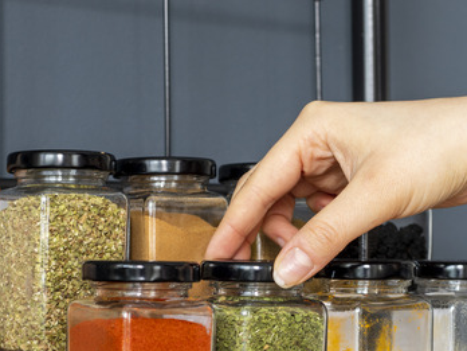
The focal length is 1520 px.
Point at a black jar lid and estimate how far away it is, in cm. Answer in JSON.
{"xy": [140, 272], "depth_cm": 60.2}
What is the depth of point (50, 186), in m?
0.674
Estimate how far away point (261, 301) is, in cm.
65.0
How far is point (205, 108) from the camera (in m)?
0.888
